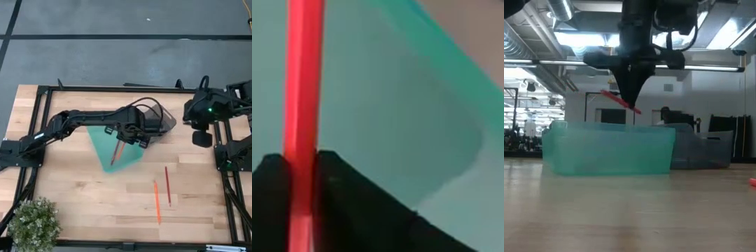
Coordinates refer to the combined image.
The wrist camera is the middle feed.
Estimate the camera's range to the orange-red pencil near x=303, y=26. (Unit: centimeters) 9.3 cm.
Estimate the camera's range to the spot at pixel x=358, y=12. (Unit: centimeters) 21.4 cm.
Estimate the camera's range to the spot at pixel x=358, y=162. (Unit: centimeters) 23.5 cm.
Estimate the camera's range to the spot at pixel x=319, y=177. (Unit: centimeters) 9.3 cm.
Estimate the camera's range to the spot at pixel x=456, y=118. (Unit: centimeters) 23.5 cm.
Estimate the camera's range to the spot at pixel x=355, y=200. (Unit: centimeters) 8.2 cm.
